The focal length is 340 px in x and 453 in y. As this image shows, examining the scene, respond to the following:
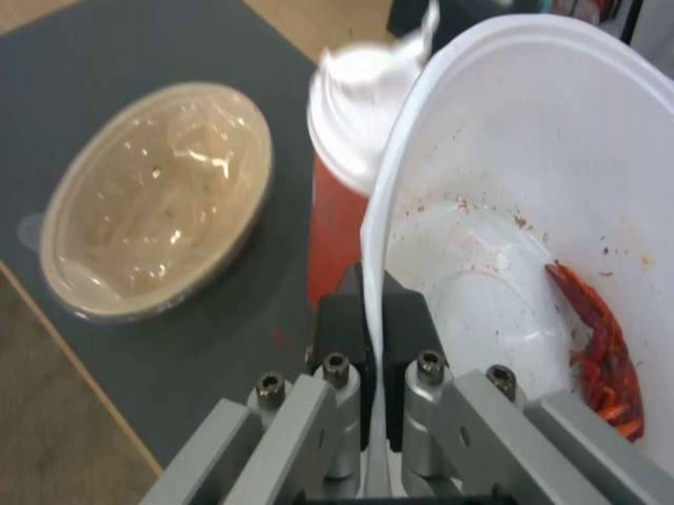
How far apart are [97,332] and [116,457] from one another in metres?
0.86

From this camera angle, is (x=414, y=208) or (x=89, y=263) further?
(x=89, y=263)

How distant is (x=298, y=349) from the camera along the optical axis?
13.36 inches

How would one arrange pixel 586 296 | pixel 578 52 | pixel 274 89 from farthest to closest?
1. pixel 274 89
2. pixel 586 296
3. pixel 578 52

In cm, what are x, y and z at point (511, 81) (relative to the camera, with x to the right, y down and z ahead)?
(8.1, -6.1, 15.7)

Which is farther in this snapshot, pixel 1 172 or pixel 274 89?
pixel 274 89

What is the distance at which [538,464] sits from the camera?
0.06 metres

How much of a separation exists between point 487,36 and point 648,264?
0.12 metres

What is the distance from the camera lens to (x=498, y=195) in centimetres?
18.9

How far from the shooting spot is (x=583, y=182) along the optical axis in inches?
7.02

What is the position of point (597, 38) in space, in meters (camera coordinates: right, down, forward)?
(0.115, -0.072, 0.149)

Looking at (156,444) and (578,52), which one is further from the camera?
(156,444)

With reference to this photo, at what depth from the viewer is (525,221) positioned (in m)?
0.19

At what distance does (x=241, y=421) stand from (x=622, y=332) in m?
0.20

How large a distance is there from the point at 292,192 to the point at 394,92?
0.755 ft

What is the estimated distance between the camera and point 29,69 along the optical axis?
1.334 ft

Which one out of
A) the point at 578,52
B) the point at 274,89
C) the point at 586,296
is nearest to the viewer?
the point at 578,52

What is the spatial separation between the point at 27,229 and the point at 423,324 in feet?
1.32

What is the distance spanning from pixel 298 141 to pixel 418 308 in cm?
36.8

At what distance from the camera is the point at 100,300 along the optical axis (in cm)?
25.9

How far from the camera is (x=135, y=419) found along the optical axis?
11.31 inches

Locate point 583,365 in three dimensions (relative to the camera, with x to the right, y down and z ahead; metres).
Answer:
(0.133, 0.045, 0.183)

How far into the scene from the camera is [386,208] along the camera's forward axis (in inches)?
4.33
